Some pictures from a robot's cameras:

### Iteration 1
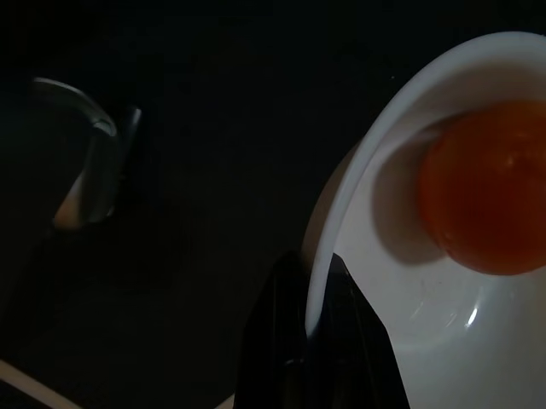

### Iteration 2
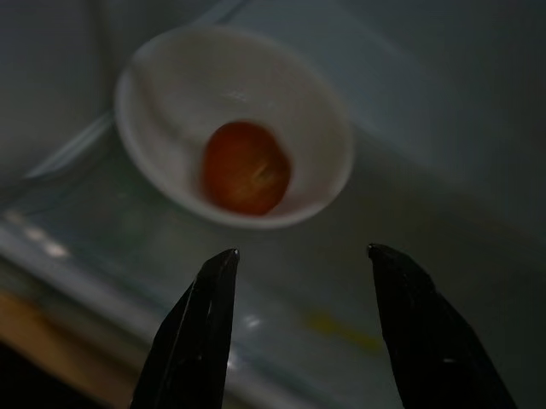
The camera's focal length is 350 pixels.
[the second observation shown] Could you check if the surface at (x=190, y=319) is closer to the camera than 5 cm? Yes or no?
no
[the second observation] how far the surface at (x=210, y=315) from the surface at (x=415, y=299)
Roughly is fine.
~5 cm
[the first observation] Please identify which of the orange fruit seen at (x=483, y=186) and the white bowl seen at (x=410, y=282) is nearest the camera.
the orange fruit
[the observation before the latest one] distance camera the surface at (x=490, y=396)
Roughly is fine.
~15 cm
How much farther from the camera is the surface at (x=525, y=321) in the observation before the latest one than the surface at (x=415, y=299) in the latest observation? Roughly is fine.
7 cm
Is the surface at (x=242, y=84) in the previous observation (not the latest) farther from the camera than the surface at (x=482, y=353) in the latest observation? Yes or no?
yes
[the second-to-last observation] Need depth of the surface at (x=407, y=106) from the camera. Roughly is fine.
~8 cm
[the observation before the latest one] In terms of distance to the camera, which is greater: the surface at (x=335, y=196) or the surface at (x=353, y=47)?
the surface at (x=353, y=47)
